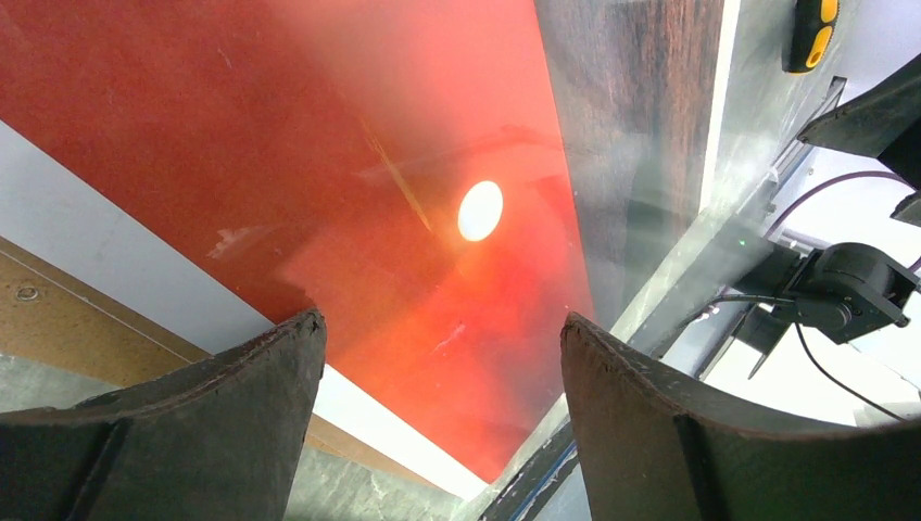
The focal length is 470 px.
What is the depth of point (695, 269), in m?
0.465
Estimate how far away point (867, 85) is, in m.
0.569
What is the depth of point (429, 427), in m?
0.232
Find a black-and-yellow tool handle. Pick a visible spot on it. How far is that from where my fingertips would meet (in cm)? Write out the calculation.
Where the fingertips would meet: pixel (439, 318), depth ≈ 14.9 cm
Black-and-yellow tool handle: pixel (804, 46), depth ≈ 33.7 cm
Forward = object depth − fingertip depth = 33.7 − 14.9 = 18.8 cm
Right of the fingertips ≈ 25.7 cm
Down from the fingertips ≈ -17.6 cm
Total distance = √(forward² + right² + down²) = √(18.8² + 25.7² + (-17.6)²) = 36.4 cm
